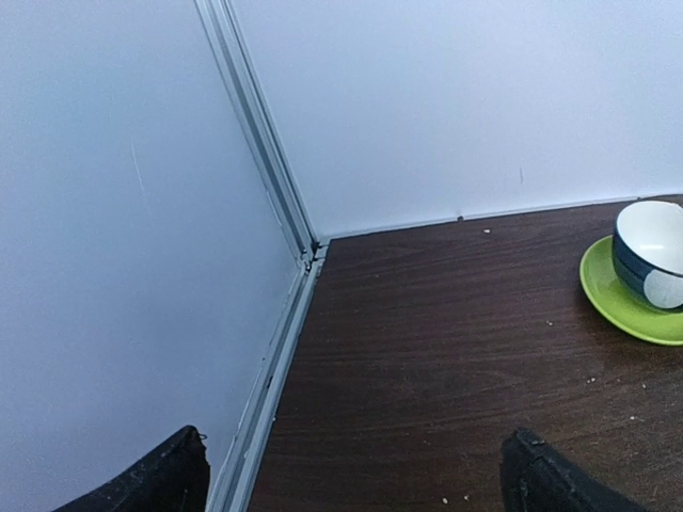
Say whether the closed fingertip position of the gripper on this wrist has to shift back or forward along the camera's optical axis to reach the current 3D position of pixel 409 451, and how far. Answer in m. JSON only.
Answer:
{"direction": "forward", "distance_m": 0.132}

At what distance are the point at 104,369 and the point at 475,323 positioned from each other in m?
0.292

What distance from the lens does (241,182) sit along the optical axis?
15.52 inches

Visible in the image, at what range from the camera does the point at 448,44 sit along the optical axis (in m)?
0.340

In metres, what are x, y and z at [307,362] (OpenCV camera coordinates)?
(-0.039, 0.087, 0.319)

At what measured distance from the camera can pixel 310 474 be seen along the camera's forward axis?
0.228 m

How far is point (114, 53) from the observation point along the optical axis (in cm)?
20.8

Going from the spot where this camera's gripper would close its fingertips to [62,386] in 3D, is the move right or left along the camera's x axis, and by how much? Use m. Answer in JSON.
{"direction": "left", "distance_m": 0.168}

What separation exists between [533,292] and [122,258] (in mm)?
346

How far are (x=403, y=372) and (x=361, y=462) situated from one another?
83 mm

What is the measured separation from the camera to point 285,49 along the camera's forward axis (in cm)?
37.1

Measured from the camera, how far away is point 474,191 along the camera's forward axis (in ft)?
1.462

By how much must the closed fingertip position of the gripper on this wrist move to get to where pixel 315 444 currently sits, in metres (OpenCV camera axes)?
(-0.028, 0.080, 0.155)

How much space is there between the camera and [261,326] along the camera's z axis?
386mm

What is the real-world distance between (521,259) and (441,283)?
9.2 centimetres

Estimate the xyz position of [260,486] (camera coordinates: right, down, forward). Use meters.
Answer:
(-0.066, 0.162, 0.226)

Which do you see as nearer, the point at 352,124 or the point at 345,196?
the point at 352,124

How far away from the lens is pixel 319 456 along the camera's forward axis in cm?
23.9

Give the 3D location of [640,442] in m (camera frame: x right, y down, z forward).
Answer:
(0.195, 0.118, 0.167)

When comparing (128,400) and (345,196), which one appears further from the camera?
(345,196)

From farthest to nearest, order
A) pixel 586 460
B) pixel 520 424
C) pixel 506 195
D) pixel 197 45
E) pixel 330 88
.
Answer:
pixel 506 195, pixel 330 88, pixel 197 45, pixel 520 424, pixel 586 460

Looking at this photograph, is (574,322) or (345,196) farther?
(345,196)

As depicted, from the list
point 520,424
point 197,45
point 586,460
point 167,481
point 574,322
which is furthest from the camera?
point 197,45

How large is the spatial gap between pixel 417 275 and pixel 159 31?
36.4cm

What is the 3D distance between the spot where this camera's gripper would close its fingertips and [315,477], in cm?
16.6

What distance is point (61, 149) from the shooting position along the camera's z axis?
0.556 feet

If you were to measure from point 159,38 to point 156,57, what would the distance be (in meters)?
0.023
